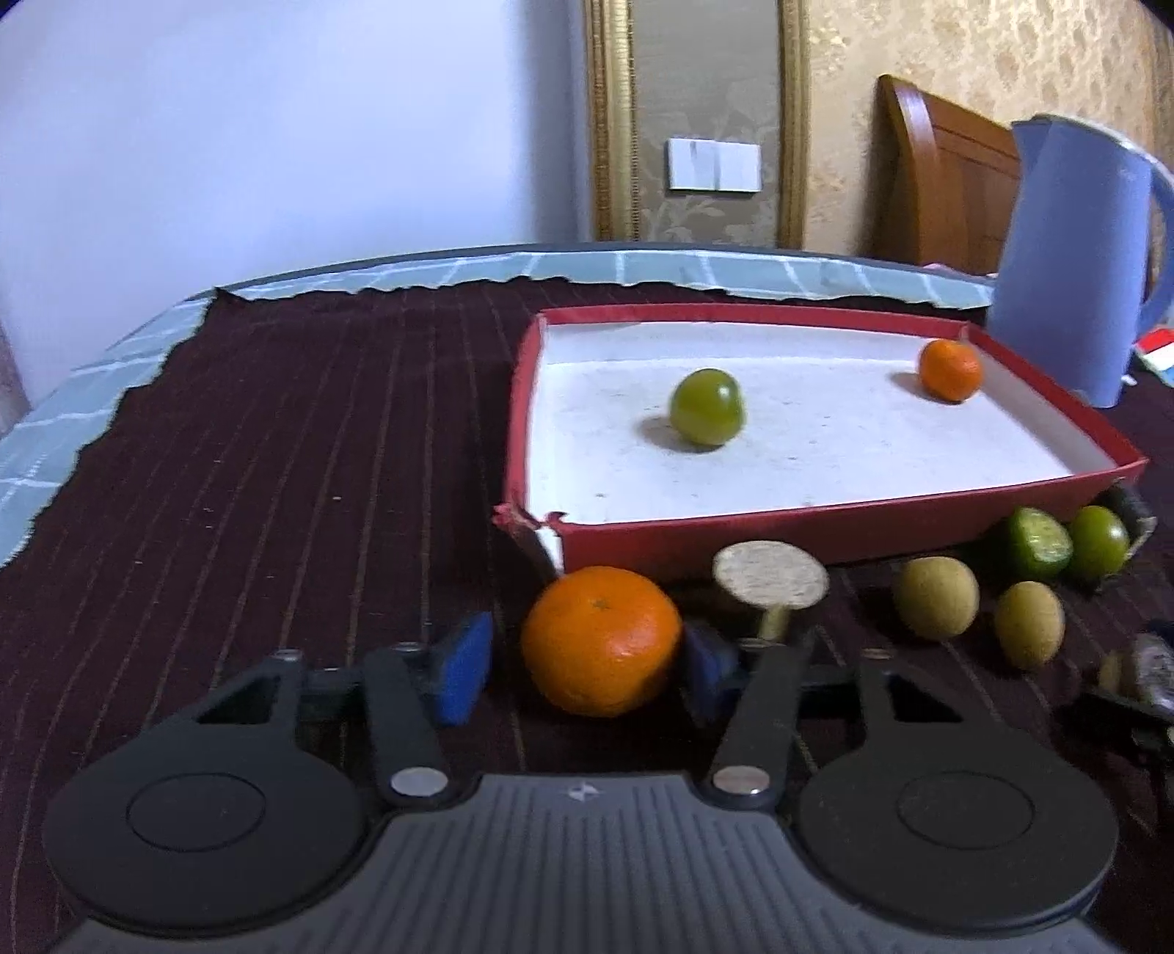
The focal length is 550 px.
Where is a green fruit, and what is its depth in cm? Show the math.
Position in the image: (706, 412)
Opposite edges: (707, 368), (707, 446)
Span in the image = 446 - 368 = 78 px
Actual span ≈ 3.5 cm
Distance from the camera = focal length * actual span / span in the image = 550 * 3.5 / 78 = 24.7 cm
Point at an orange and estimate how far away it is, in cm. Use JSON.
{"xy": [601, 634], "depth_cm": 12.1}
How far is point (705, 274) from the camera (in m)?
0.51
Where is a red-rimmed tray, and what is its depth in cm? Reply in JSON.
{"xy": [845, 465], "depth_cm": 23.3}
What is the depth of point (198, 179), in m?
0.67
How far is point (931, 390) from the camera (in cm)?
28.7
